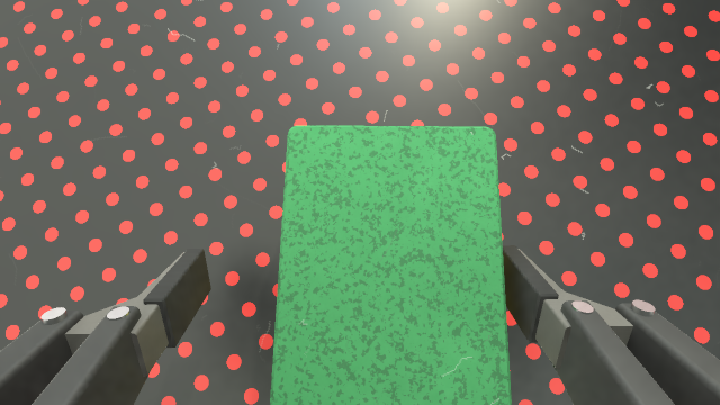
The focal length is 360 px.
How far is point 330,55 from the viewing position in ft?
0.526

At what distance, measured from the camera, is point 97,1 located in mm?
170

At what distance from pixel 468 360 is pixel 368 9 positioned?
151 millimetres

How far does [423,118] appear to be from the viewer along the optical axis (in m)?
0.153

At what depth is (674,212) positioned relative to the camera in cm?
14.2

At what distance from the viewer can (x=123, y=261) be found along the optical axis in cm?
14.4

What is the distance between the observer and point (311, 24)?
164mm

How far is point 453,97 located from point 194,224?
0.122m

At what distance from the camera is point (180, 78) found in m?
0.160

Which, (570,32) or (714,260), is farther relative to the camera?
(570,32)

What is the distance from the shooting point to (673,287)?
0.446ft

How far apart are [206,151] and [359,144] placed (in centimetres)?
7.8

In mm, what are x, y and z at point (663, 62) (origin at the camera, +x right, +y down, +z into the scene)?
(132, -61, 155)

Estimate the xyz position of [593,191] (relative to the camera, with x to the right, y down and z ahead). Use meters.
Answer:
(0.095, -0.004, 0.144)

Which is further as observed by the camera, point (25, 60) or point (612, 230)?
point (25, 60)

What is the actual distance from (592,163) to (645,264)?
0.044m
